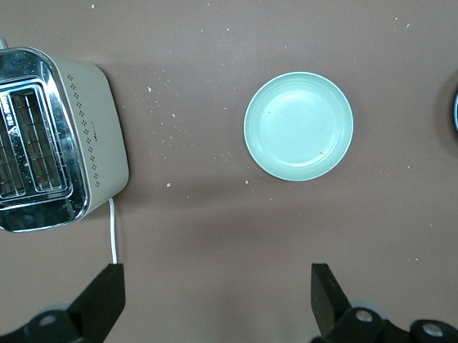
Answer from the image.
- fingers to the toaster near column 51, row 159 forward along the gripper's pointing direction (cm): 28.1
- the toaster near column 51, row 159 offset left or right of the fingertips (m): 0.254 left
